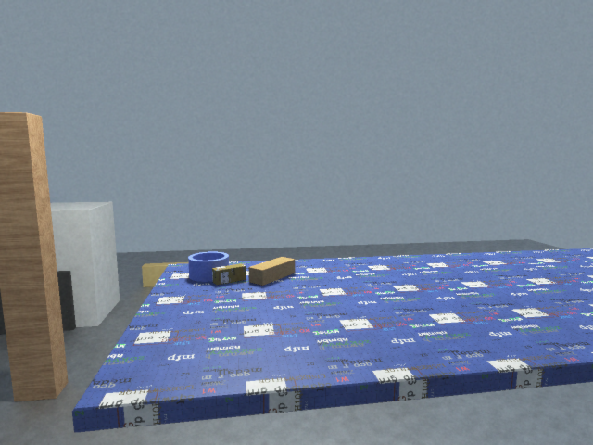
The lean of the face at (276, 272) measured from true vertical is 0 degrees.
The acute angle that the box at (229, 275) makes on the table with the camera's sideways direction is 34 degrees.
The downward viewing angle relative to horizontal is 9 degrees.
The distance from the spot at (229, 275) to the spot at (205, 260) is 7 cm.
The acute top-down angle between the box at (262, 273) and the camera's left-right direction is 54 degrees.
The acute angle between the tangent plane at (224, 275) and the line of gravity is 0 degrees.
